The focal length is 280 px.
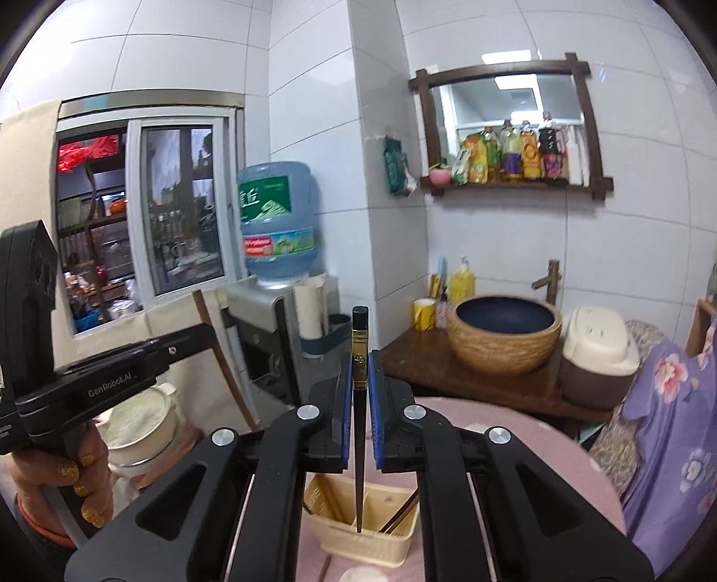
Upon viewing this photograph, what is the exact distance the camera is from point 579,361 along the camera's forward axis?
0.465 m

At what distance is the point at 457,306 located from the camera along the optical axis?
2.878 ft

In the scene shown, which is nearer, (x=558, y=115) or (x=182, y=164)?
(x=558, y=115)

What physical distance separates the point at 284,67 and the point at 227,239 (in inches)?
31.09

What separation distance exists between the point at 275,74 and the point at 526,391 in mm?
1506

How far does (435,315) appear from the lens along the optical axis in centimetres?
105.9

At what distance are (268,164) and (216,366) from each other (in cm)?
77.6

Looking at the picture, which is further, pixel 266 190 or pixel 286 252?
pixel 286 252

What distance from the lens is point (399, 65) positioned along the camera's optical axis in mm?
868

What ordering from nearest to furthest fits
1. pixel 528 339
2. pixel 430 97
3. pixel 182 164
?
pixel 528 339 → pixel 182 164 → pixel 430 97

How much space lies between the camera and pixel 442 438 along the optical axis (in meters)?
0.065

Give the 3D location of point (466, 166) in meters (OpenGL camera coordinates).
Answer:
(0.385, 0.442, -0.871)

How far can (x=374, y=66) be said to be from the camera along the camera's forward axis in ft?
2.490

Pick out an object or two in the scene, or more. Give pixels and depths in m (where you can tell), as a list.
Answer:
- rice cooker (598, 354)
- blue bottle (278, 224): 0.802 m
- woven basin (504, 336): 0.634 m
- purple floral cloth (672, 425)
- pink table (551, 446): 0.406 m

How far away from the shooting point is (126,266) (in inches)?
29.14

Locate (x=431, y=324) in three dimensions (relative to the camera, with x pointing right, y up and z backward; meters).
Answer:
(0.286, -0.138, -1.063)

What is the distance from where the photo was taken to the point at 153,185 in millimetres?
741

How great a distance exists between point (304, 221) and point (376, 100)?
0.499 meters
